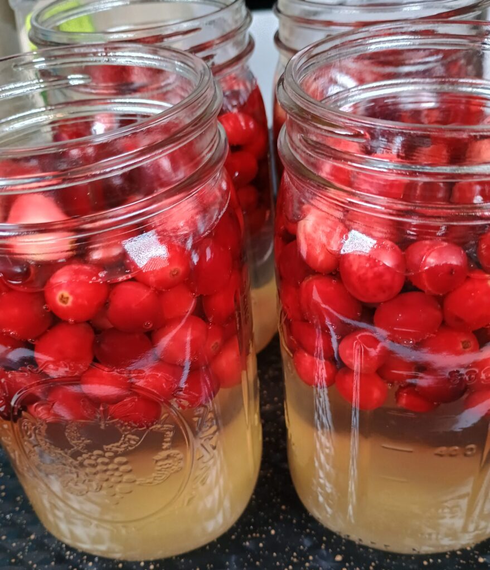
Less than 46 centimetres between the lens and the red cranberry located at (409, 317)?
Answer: yes
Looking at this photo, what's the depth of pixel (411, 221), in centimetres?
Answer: ~25.5 centimetres
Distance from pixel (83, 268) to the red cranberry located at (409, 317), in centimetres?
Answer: ~9.6 centimetres
